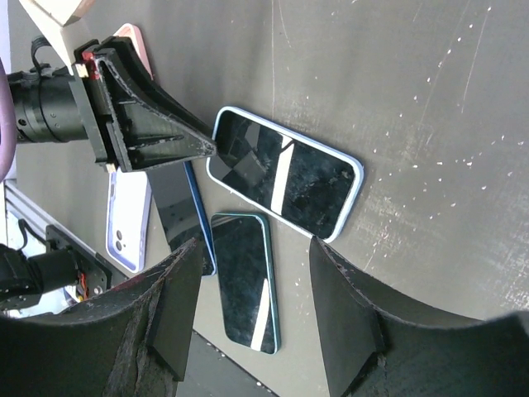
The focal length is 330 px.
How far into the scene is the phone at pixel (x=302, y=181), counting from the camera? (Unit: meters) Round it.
0.27m
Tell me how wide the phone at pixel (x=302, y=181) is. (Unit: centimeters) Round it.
8cm
